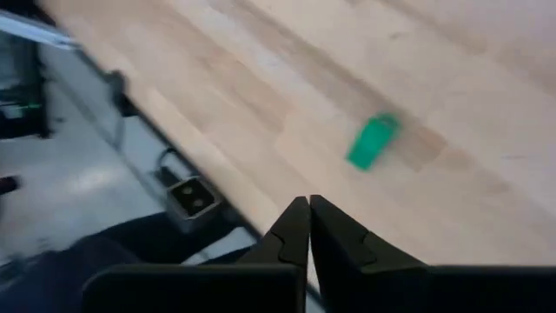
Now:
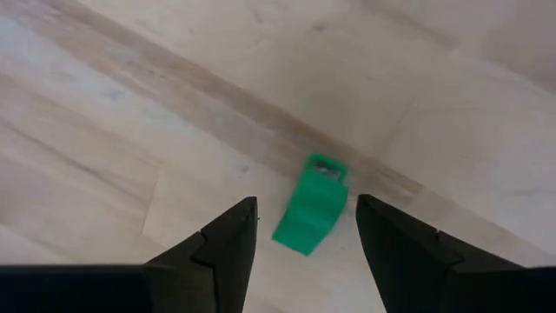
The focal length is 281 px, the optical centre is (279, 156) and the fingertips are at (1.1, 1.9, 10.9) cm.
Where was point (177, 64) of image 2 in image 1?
[311, 50]
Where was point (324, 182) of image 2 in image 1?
[380, 126]
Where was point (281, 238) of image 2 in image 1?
[351, 156]
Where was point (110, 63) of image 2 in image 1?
[278, 47]
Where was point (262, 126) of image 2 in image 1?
[352, 90]
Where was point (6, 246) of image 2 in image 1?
[197, 142]
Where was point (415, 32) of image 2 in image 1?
[452, 44]
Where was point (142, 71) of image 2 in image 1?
[292, 52]
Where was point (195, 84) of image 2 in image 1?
[317, 61]
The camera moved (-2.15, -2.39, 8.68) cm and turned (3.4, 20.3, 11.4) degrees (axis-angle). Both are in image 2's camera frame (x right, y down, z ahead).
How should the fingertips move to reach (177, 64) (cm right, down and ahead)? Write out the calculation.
Match in image 1: (311, 50)
Lens distortion: small, but the shift is too small to rely on once the turn is undone
Depth ~ 11.0 cm
Right of the camera = (x - centre x) * depth / focal length = (177 - 279) * 11.0 / 281 = -4.0 cm
Down from the camera = (y - centre y) * depth / focal length = (64 - 156) * 11.0 / 281 = -3.6 cm
Offset = (right, down, depth) - fingertips = (-4.0, -3.6, 11.0) - (1.1, 1.9, 10.9) = (-5.1, -5.5, 0.1) cm
Would closing now pinch that exact spot? no
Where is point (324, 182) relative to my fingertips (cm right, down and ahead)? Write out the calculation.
Match in image 1: (380, 126)
Lens distortion: small
With the camera's turn undone = (380, 126) rotated by (-3.4, -20.3, -11.4) degrees = (271, 135)
Shift in x = 271 - 324 = -53 px
Pixels from centre = 271 - 279 = -8 px
Depth = (focal length * move right - pixels from centre * move ahead) / shift = (281 * (-2.15) - (-8) * 8.68) / (-53) = (-604.15 - (-69.44)) / (-53) = -534.71 / (-53) = 10.1 cm
Right of the camera = (x - centre x) * depth / focal length = (324 - 279) * 10.1 / 281 = 1.6 cm
Down from the camera = (y - centre y) * depth / focal length = (182 - 156) * 10.1 / 281 = 0.9 cm
Offset = (right, down, depth) - fingertips = (1.6, 0.9, 10.1) - (1.1, 1.9, 10.9) = (0.5, -1.0, -0.8) cm
Would closing now pinch that exact spot? maybe
